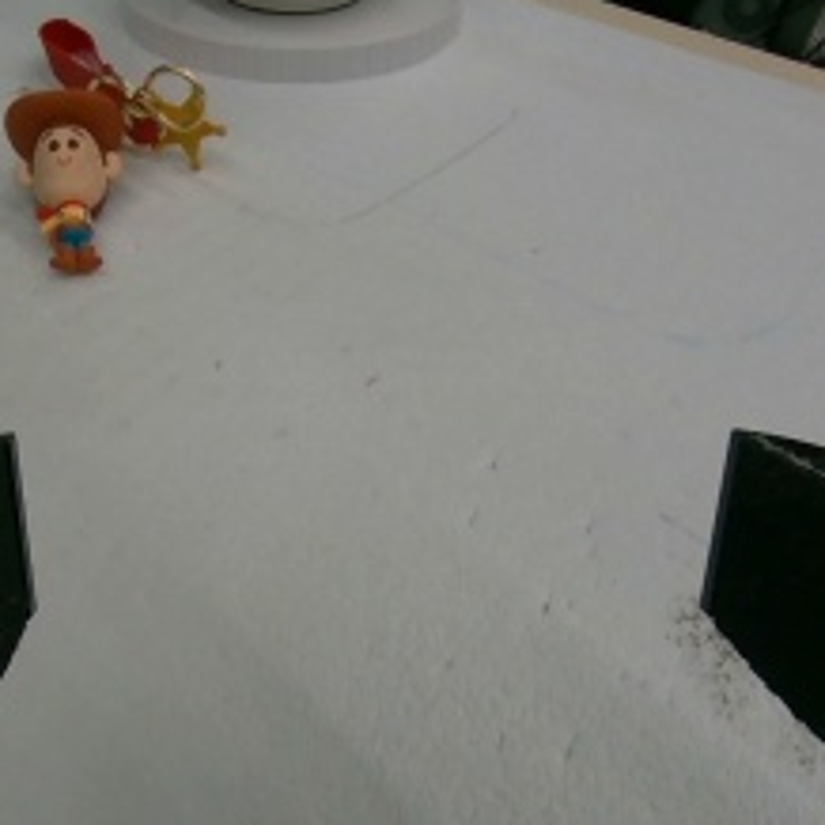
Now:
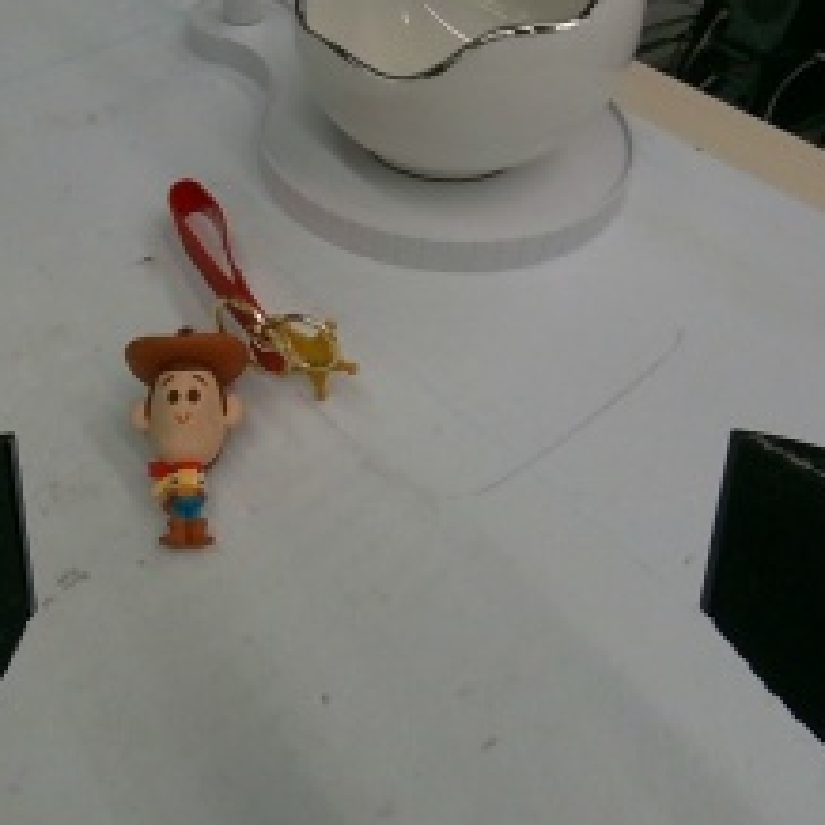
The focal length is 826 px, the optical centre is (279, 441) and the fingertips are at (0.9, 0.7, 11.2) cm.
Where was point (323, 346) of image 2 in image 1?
[193, 112]
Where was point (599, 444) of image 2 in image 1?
[452, 183]
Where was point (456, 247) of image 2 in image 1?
[309, 54]
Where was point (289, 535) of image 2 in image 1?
[174, 259]
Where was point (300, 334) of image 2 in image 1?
[171, 104]
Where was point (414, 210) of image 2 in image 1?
[267, 32]
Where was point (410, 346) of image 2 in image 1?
[274, 132]
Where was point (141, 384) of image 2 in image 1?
[22, 159]
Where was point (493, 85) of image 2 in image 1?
out of view
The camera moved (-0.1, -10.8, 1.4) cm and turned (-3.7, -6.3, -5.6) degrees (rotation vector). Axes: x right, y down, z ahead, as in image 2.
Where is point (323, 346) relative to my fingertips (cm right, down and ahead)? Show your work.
Match in image 1: (193, 112)
Lens distortion: small
With the camera's turn undone = (193, 112) rotated by (3.7, 6.3, 5.6) degrees = (319, 47)
Shift in y = 47 - 346 = -299 px
Pixels from centre = 47 - 441 = -394 px
Depth = (focal length * move down - pixels from centre * move ahead) / shift = (826 * (-10.8) - (-394) * 1.4) / (-299) = (-8920.8 - (-551.6)) / (-299) = -8369.2 / (-299) = 28.0 cm
Right of the camera = (x - centre x) * depth / focal length = (323 - 279) * 28.0 / 826 = 1.5 cm
Down from the camera = (y - centre y) * depth / focal length = (346 - 441) * 28.0 / 826 = -3.2 cm
Offset = (right, down, depth) - fingertips = (1.5, -3.2, 28.0) - (0.9, 0.7, 11.2) = (0.6, -3.9, 16.8) cm
Between the fingers? no
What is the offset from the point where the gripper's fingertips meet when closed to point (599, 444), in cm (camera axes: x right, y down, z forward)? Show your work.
Match in image 1: (452, 183)
Lens distortion: small
With the camera's turn undone = (452, 183) rotated by (3.7, 6.3, 5.6) degrees = (583, 138)
Shift in y = 138 - 444 = -306 px
Pixels from centre = 138 - 441 = -303 px
Depth = (focal length * move down - pixels from centre * move ahead) / shift = (826 * (-10.8) - (-303) * 1.4) / (-306) = (-8920.8 - (-424.2)) / (-306) = -8496.6 / (-306) = 27.8 cm
Right of the camera = (x - centre x) * depth / focal length = (599 - 279) * 27.8 / 826 = 10.8 cm
Down from the camera = (y - centre y) * depth / focal length = (444 - 441) * 27.8 / 826 = 0.1 cm
Offset = (right, down, depth) - fingertips = (10.8, 0.1, 27.8) - (0.9, 0.7, 11.2) = (9.9, -0.6, 16.6) cm
Between the fingers? no
